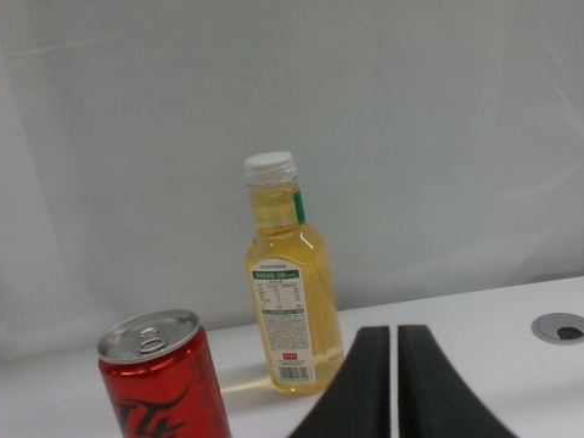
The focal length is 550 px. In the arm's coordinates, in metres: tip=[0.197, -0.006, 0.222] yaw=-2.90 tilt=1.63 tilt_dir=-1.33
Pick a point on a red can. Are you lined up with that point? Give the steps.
Red can: at (164, 377)
Where the gripper would land, going straight down: below the image
Gap right in the image ≈ -0.134 m
Gap up in the image ≈ 0.165 m
Image right, in the arm's axes = (cos(yaw), sin(yaw)) = (cos(-2.90), sin(-2.90)) = (-0.971, -0.239)
Image up, in the arm's axes = (-sin(yaw), cos(yaw)) = (0.239, -0.971)
Move = gap right × image right + gap up × image up = -0.134 × (-0.971, -0.239) + 0.165 × (0.239, -0.971) = (0.170, -0.128) m
Target = tip + move = (0.197, -0.006) + (0.170, -0.128) = (0.367, -0.134) m
Distance to move = √(0.170² + (-0.128)²) = 0.213 m
Lined up (within 0.02 m)? 0.213 ≥ 0.02, so no
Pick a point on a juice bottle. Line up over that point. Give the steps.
Juice bottle: at (287, 279)
Where the gripper would land, going straight down: below the image
Gap right in the image ≈ -0.087 m
Gap up in the image ≈ 0.298 m
Image right, in the arm's axes = (cos(yaw), sin(yaw)) = (cos(-2.90), sin(-2.90)) = (-0.971, -0.239)
Image up, in the arm's axes = (-sin(yaw), cos(yaw)) = (0.239, -0.971)
Move = gap right × image right + gap up × image up = -0.087 × (-0.971, -0.239) + 0.298 × (0.239, -0.971) = (0.156, -0.269) m
Target = tip + move = (0.197, -0.006) + (0.156, -0.269) = (0.353, -0.275) m
Distance to move = √(0.156² + (-0.269)²) = 0.311 m
Lined up before the move (within 0.02 m)? 0.311 ≥ 0.02, so no
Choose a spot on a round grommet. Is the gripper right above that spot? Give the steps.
Round grommet: at (561, 327)
Where the gripper would land, going straight down: below the image
Gap right in the image ≈ 0.149 m
Gap up in the image ≈ 0.373 m
Image right, in the arm's axes = (cos(yaw), sin(yaw)) = (cos(-2.90), sin(-2.90)) = (-0.971, -0.239)
Image up, in the arm's axes = (-sin(yaw), cos(yaw)) = (0.239, -0.971)
Move = gap right × image right + gap up × image up = 0.149 × (-0.971, -0.239) + 0.373 × (0.239, -0.971) = (-0.056, -0.398) m
Target = tip + move = (0.197, -0.006) + (-0.056, -0.398) = (0.141, -0.404) m
Distance to move = √((-0.056)² + (-0.398)²) = 0.402 m
Lined up (within 0.02 m)? 0.402 ≥ 0.02, so no
